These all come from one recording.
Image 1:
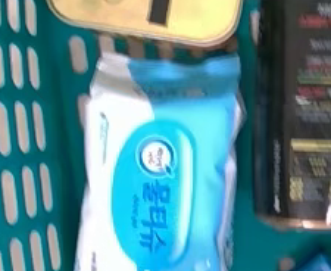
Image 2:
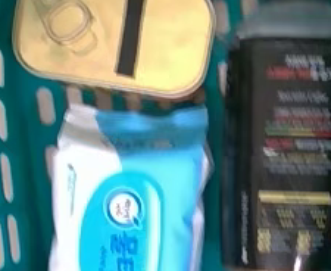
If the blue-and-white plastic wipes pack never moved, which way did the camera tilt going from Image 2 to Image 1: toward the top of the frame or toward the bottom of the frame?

Toward the bottom of the frame.

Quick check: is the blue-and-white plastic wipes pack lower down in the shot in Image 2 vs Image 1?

Yes.

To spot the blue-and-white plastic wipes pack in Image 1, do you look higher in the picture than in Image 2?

Yes.

